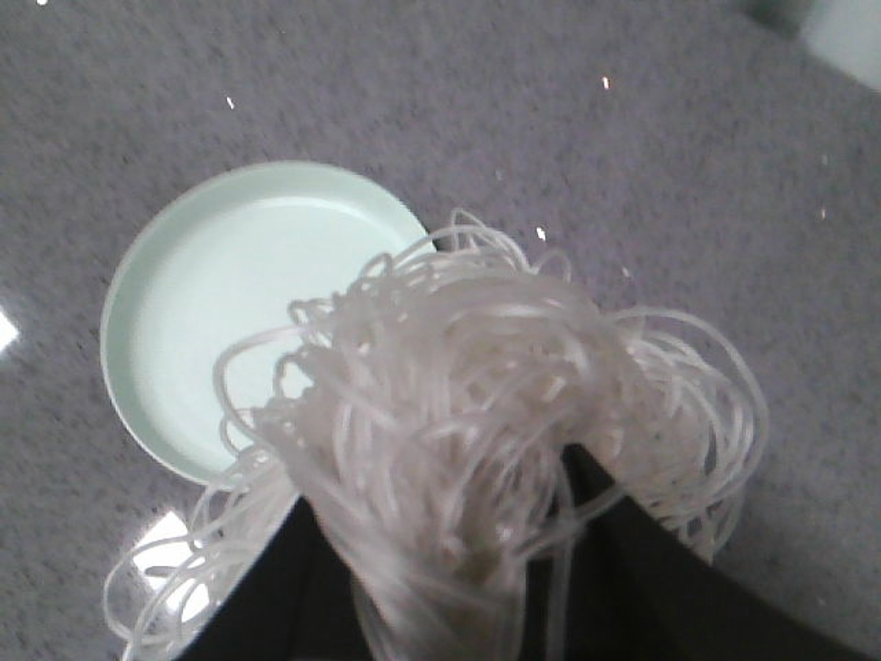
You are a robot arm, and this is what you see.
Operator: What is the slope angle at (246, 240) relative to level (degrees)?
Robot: 3 degrees
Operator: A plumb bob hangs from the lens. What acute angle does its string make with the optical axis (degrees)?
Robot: 23 degrees
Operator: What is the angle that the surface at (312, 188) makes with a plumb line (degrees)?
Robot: 38 degrees
